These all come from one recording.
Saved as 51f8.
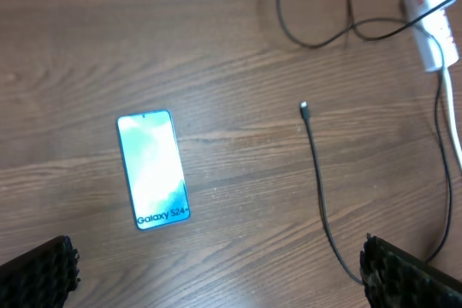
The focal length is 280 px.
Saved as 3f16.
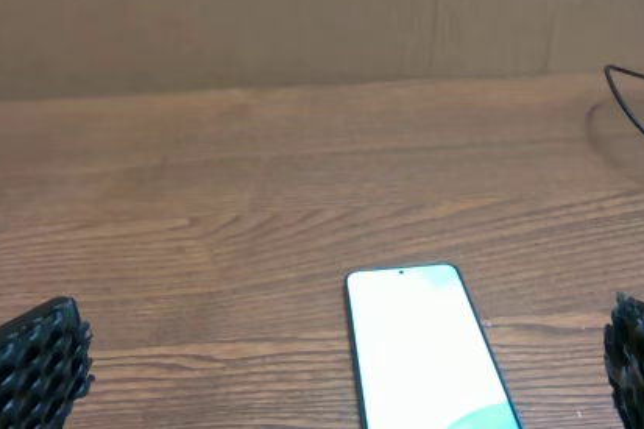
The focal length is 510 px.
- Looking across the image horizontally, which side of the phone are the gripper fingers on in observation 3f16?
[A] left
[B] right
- [A]
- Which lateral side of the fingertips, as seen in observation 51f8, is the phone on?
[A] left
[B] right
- [A]
